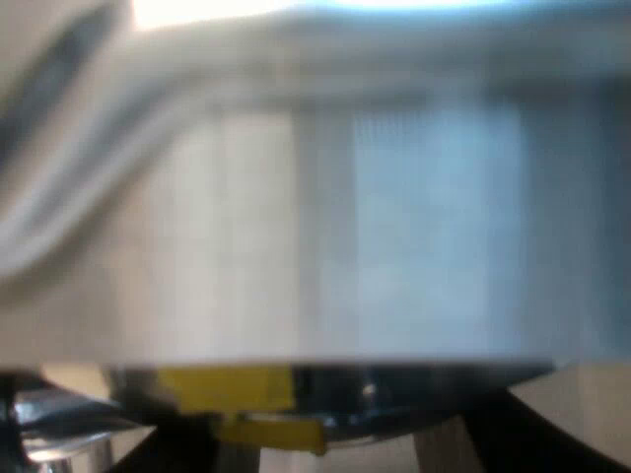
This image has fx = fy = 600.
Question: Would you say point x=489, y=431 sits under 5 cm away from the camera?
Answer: no

